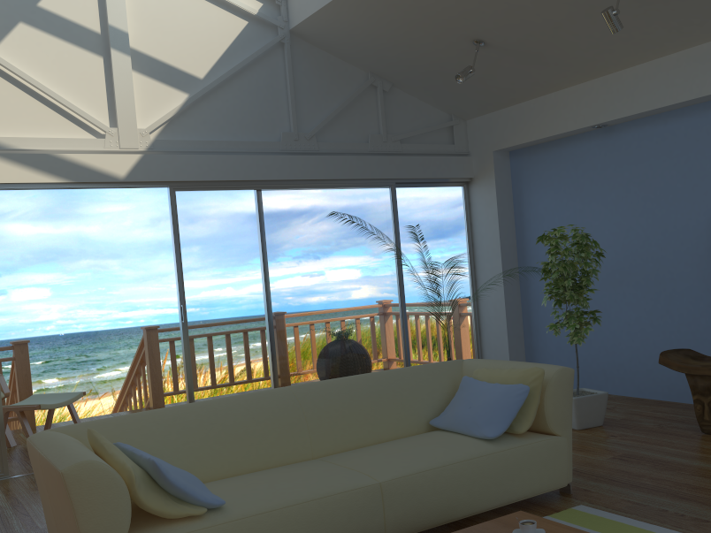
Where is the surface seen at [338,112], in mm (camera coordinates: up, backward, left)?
(1323, -6805, 146)

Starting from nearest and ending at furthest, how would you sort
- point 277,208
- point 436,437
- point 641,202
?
point 436,437
point 641,202
point 277,208

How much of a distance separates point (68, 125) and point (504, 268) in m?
3.88

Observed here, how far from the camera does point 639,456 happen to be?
445cm

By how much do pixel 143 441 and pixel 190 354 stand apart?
8.70 feet

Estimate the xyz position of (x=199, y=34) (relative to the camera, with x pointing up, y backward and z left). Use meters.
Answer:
(1.82, -6.28, 1.22)

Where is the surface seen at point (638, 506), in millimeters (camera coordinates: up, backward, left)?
(-1125, -3595, -1326)

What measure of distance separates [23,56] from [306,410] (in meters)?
3.49

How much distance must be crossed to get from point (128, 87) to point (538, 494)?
416 centimetres

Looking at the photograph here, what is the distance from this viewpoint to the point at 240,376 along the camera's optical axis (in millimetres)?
6279

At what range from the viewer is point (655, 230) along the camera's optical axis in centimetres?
594

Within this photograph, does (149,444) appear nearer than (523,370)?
Yes

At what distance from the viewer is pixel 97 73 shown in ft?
19.3

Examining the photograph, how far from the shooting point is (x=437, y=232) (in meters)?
7.38

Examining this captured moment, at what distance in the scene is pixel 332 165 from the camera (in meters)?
6.71

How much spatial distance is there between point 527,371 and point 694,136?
110 inches

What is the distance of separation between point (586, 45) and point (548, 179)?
1485 millimetres

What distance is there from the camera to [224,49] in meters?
6.37

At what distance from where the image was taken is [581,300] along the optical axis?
5.15 m

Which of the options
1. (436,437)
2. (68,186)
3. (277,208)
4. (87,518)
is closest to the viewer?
(87,518)

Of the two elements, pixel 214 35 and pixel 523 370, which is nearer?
pixel 523 370

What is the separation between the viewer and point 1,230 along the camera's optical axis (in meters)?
11.6

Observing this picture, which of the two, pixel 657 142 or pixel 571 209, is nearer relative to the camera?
pixel 657 142
